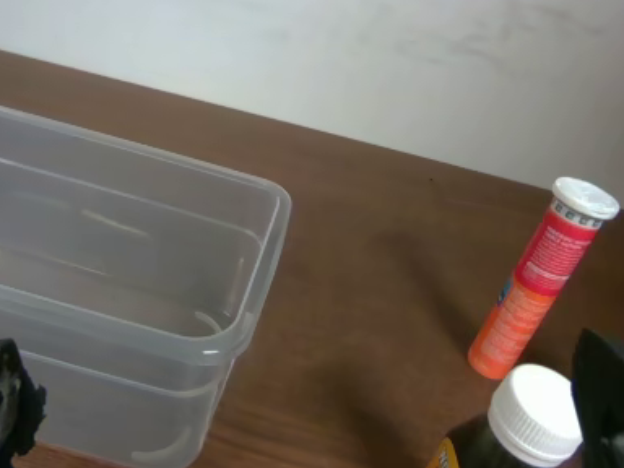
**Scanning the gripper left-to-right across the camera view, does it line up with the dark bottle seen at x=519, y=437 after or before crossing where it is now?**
after

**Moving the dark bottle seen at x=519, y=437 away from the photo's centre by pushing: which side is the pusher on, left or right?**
left

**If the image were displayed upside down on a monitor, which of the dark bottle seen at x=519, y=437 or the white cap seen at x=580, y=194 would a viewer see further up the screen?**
the dark bottle

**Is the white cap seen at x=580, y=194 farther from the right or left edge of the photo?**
left

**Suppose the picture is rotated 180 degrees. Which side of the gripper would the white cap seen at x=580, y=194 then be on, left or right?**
left

